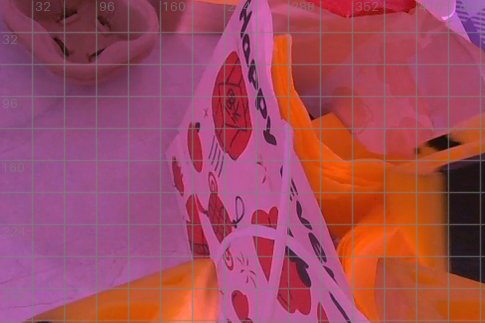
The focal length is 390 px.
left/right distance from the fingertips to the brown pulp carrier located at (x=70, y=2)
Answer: left 202 millimetres
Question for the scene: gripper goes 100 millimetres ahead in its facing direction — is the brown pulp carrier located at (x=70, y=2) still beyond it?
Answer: yes
